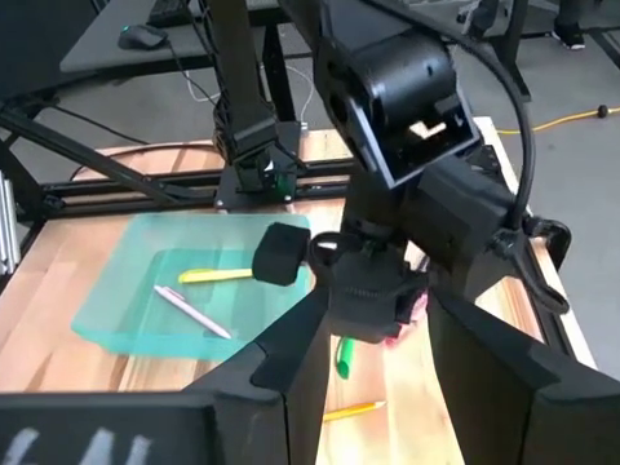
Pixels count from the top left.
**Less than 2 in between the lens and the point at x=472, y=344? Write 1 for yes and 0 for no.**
0

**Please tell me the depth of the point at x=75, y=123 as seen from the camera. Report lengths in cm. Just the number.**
271.4

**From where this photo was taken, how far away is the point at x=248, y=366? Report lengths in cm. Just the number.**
6.5

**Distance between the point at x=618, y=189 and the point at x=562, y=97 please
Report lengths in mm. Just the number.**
799

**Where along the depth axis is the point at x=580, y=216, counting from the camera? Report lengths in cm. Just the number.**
169.7

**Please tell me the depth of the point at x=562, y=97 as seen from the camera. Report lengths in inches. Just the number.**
90.9

